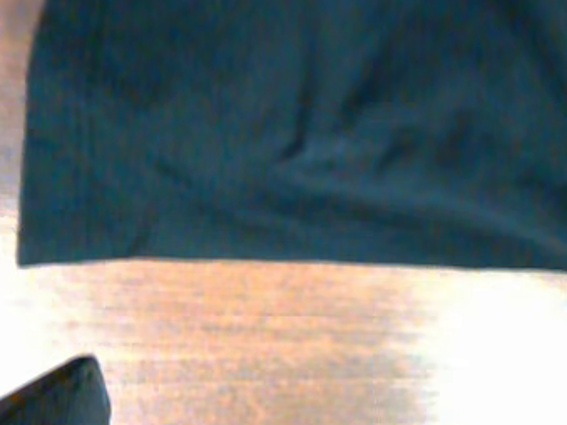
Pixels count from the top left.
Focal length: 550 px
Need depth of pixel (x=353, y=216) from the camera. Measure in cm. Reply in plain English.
17cm.

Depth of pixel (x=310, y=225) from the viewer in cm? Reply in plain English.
17cm, roughly.

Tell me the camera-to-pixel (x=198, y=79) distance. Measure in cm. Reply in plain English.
About 16cm.

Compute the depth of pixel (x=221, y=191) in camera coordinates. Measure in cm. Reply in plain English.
It's roughly 17cm from the lens.

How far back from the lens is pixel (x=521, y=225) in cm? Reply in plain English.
Maybe 17cm.

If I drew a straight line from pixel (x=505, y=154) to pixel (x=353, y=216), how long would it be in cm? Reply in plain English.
Straight line: 5cm.

